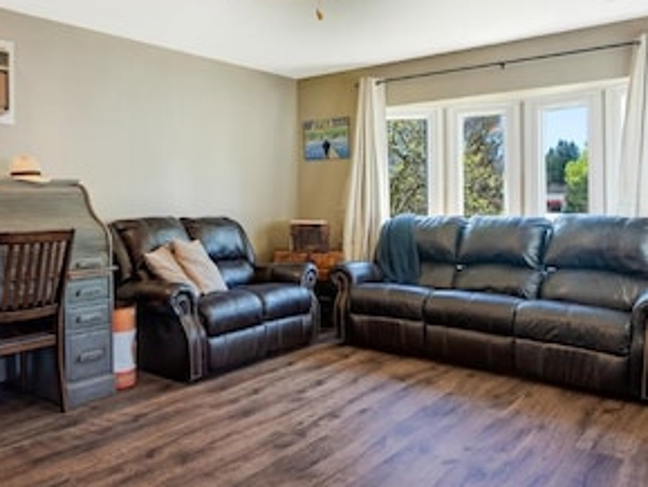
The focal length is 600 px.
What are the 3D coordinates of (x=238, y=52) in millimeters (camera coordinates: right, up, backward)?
(-750, 1644, -5022)

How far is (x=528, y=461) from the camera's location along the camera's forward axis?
115 inches

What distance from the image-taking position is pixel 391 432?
3.14 m

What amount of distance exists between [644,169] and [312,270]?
2392 mm

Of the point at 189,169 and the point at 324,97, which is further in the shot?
the point at 324,97

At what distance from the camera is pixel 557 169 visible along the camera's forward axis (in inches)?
207

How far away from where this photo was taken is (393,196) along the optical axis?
5.91 metres

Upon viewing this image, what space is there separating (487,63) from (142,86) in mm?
2851

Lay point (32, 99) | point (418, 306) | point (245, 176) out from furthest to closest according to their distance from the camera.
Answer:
1. point (245, 176)
2. point (418, 306)
3. point (32, 99)

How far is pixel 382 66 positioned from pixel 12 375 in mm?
4182

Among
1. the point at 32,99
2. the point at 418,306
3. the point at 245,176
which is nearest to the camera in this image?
the point at 32,99

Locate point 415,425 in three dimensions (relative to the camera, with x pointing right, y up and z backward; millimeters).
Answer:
(424, -907, -3254)

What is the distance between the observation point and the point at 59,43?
385 centimetres

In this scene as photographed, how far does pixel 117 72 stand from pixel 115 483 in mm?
3085

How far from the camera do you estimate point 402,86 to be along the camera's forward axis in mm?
5689

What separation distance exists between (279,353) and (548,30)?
10.4 ft

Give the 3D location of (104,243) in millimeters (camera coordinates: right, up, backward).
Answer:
(-1347, 3, -3475)

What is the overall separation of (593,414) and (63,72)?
12.6ft

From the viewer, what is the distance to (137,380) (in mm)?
3743

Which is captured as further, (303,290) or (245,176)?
(245,176)

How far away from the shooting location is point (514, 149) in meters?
5.36

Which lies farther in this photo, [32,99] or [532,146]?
[532,146]

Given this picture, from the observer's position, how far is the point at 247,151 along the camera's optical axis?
5.69m
